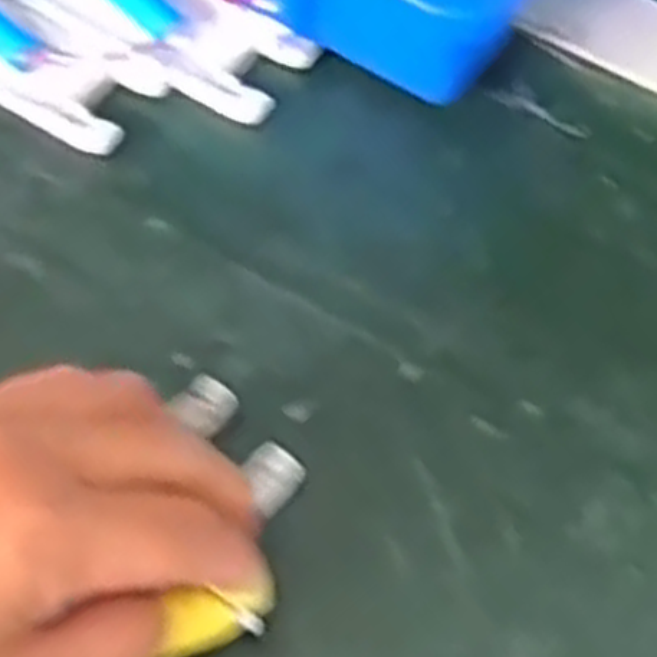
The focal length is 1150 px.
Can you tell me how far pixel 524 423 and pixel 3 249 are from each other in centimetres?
17.8

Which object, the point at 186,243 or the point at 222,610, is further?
the point at 186,243

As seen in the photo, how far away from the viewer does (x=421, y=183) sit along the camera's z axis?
39.6cm

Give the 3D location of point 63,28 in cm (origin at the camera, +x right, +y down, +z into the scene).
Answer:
(-9.8, -11.3, 43.8)

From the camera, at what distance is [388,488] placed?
1.153 ft

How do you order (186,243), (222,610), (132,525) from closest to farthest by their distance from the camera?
(132,525) < (222,610) < (186,243)

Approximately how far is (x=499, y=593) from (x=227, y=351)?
0.370ft

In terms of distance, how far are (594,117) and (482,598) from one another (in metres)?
0.178

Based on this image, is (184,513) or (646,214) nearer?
(184,513)

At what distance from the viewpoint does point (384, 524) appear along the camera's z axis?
0.347 metres

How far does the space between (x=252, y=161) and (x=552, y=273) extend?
11.0 centimetres

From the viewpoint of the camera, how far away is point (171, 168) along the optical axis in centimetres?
39.9

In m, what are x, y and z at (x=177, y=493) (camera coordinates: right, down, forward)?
(-0.037, 0.041, 0.297)

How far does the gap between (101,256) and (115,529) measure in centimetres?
13.1

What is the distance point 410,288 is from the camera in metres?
0.379

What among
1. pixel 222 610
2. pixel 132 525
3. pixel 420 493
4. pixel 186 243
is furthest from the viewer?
pixel 186 243

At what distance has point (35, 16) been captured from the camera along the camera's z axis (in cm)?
43.5

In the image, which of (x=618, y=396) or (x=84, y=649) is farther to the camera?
(x=618, y=396)

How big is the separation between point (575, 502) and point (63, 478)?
153 mm

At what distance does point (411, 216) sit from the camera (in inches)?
15.39

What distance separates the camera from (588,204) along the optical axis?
0.390m

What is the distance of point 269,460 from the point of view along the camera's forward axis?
344 mm

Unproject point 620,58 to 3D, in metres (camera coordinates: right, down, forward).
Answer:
(0.109, -0.101, 0.419)
